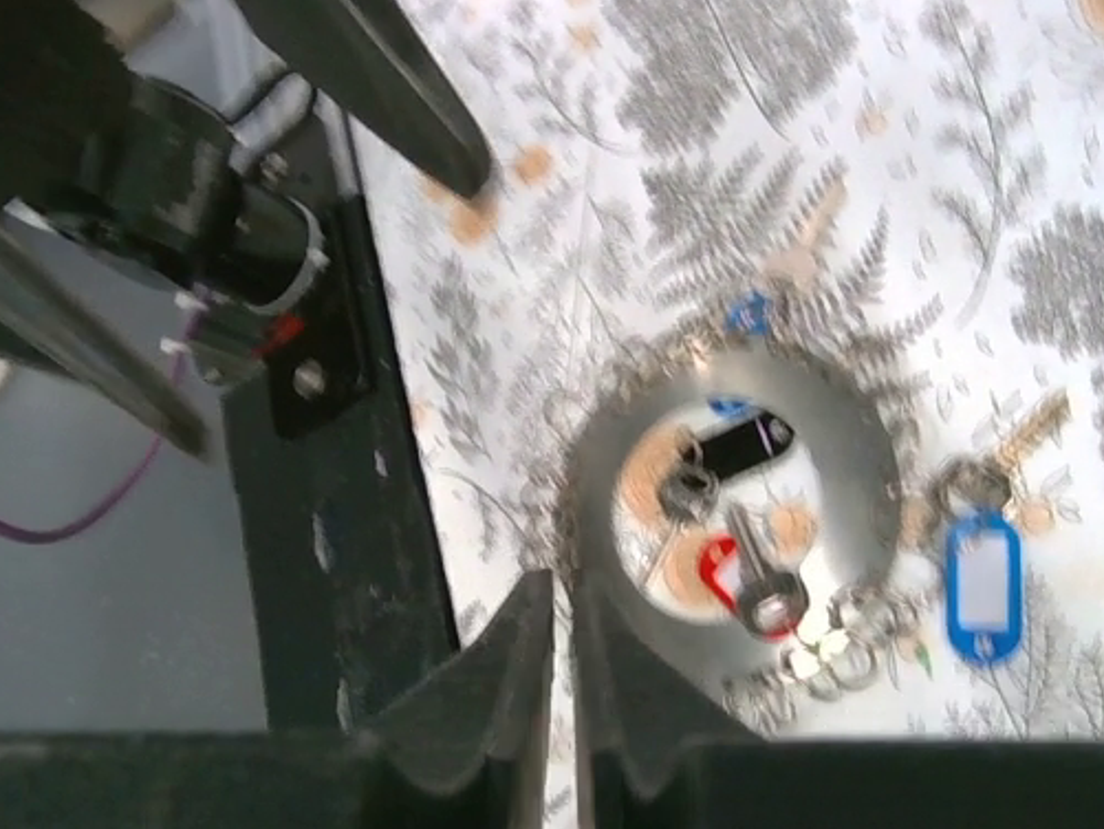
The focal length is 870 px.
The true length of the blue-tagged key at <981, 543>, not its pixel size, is 1.9 inches.
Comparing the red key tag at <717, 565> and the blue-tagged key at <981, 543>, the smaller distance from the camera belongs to the blue-tagged key.
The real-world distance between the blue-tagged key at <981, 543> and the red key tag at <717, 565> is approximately 3.6 inches.
